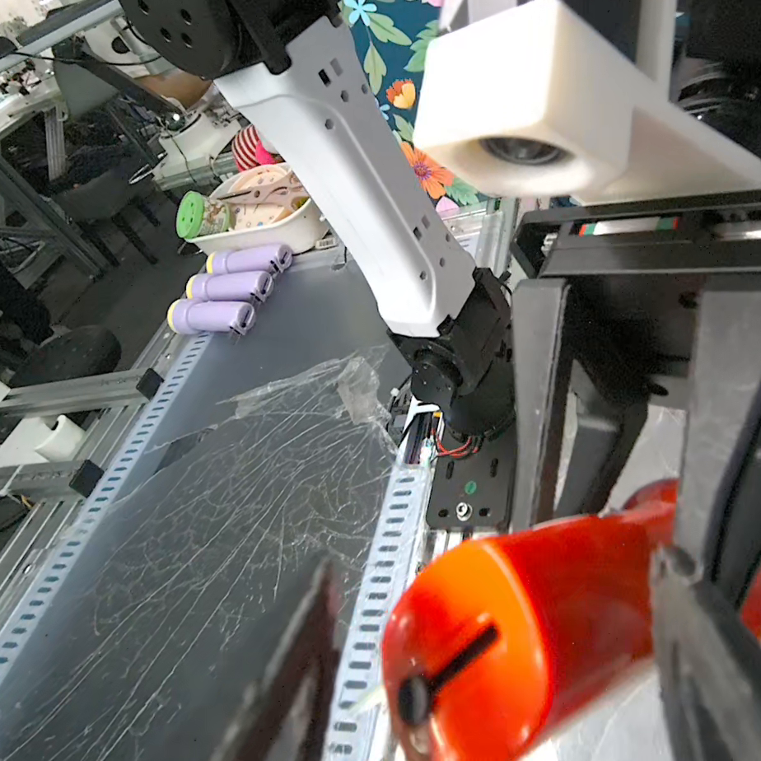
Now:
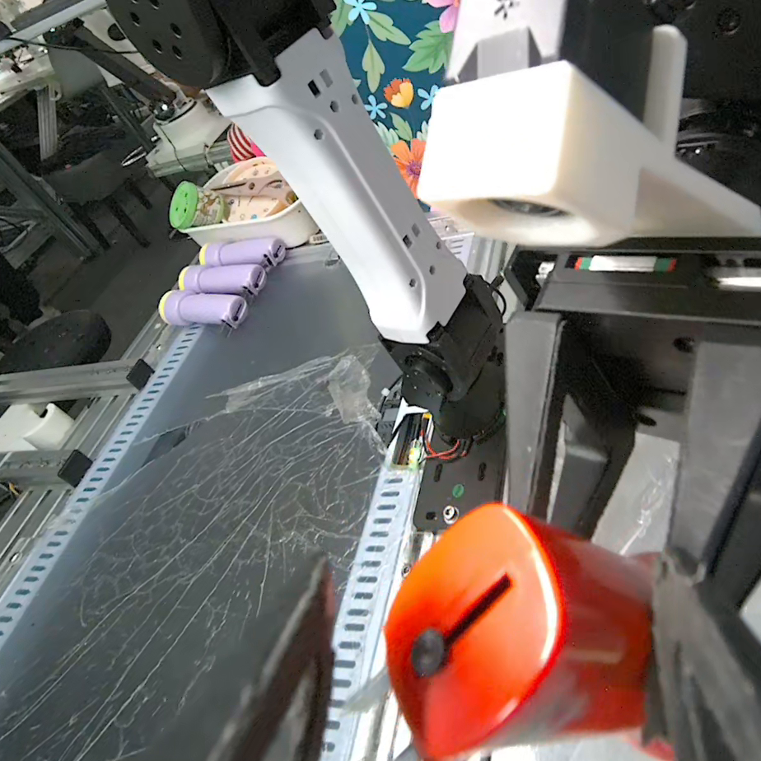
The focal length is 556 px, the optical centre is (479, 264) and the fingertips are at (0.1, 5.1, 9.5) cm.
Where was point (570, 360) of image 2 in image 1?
[576, 324]
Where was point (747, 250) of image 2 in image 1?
[750, 203]
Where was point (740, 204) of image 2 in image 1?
[741, 155]
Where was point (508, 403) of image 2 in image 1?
[522, 368]
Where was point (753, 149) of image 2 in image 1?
[758, 112]
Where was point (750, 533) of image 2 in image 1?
out of view
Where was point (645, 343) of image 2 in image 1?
[651, 304]
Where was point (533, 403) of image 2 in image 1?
[540, 368]
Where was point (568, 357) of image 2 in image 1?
[575, 321]
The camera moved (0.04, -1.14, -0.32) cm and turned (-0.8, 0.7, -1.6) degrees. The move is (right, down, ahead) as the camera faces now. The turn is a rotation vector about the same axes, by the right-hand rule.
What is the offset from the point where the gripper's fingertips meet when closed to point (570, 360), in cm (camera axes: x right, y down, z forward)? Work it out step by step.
In image 1: (576, 324)
Lens distortion: small
Without the rotation = (576, 324) rotated by (0.8, -0.7, 1.6) degrees = (567, 319)
Parallax in y = 319 - 360 = -41 px
Pixels from centre = 319 - 264 = 55 px
Depth = (focal length × move down - pixels from centre × move ahead) / parallax = (556 × (-1.14) - 55 × (-0.32)) / (-41) = (-633.84 - (-17.6)) / (-41) = -616.24 / (-41) = 15.0 cm
Right of the camera ≈ 2.5 cm
Down from the camera ≈ 2.4 cm
Offset = (right, down, depth) - fingertips = (2.5, 2.4, 15.0) - (0.1, 5.1, 9.5) = (2.4, -2.7, 5.5) cm
Between the fingers? no
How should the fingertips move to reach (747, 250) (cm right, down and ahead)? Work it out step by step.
In image 1: (750, 203)
Lens distortion: small
Without the rotation = (750, 203) rotated by (0.8, -0.7, 1.6) degrees = (744, 203)
Parallax in y = 203 - 250 = -47 px
Pixels from centre = 203 - 264 = -61 px
Depth = (focal length × move down - pixels from centre × move ahead) / parallax = (556 × (-1.14) - (-61) × (-0.32)) / (-47) = (-633.84 - 19.52) / (-47) = -653.36 / (-47) = 13.9 cm
Right of the camera = (x - centre x) × depth / focal length = (747 - 479) × 13.9 / 556 = 6.7 cm
Down from the camera = (y - centre y) × depth / focal length = (250 - 264) × 13.9 / 556 = -0.3 cm
Offset = (right, down, depth) - fingertips = (6.7, -0.3, 13.9) - (0.1, 5.1, 9.5) = (6.6, -5.4, 4.4) cm
Between the fingers? no
